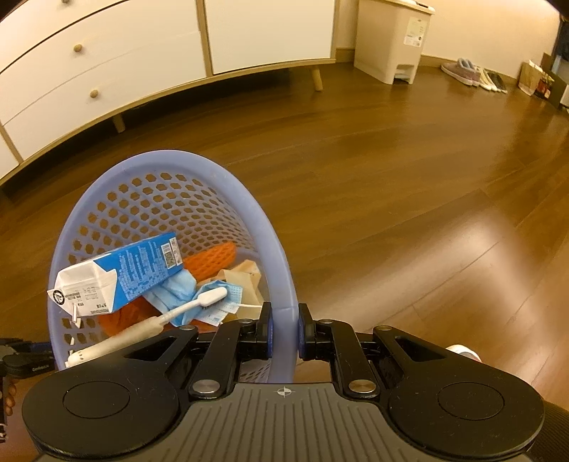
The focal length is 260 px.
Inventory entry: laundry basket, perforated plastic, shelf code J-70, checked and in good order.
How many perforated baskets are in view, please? There is one perforated basket in view.
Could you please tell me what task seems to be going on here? The gripper seems to be reaching toward a basket of mixed items, perhaps to pick something out or put something in.
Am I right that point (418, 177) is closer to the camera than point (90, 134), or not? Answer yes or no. Yes.
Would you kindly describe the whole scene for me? A pale lavender perforated basket holding a blue and white box, a light-handled item and some orange and pale blue things sits in a room with a shiny brown wooden floor. Black gripper fingers reach in from the bottom of the view. Behind are a white piece of furniture with round knobs, an off-white bin-like container and some shoes by the wall.
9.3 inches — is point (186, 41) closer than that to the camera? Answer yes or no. No.
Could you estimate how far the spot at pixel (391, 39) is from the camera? 27.5 inches.
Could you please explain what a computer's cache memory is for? Cache memory keeps frequently used data close to the processor so that it can be reached more quickly.
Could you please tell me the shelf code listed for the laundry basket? Shelf code J-70.
